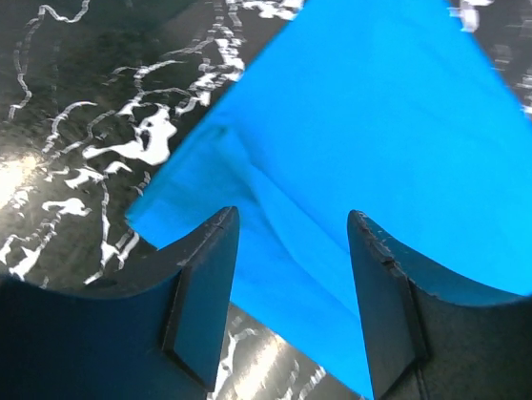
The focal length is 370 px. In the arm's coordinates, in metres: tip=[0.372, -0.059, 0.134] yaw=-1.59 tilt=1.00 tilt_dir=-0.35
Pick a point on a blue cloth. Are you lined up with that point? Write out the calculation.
Blue cloth: at (374, 109)
Going straight down, the gripper lands at: (215, 210)
Gap right in the image ≈ 0.134 m
Gap up in the image ≈ 0.085 m
Image right, in the arm's axes = (cos(yaw), sin(yaw)) = (cos(-1.59), sin(-1.59)) = (-0.019, -1.000)
Image up, in the arm's axes = (-sin(yaw), cos(yaw)) = (1.000, -0.019)
Move = gap right × image right + gap up × image up = 0.134 × (-0.019, -1.000) + 0.085 × (1.000, -0.019) = (0.082, -0.136) m
Goal = tip + move = (0.372, -0.059) + (0.082, -0.136) = (0.454, -0.195) m
Length of the move = √(0.082² + (-0.136)²) = 0.159 m
Lined up (within 0.02 m)? 0.159 ≥ 0.02, so no
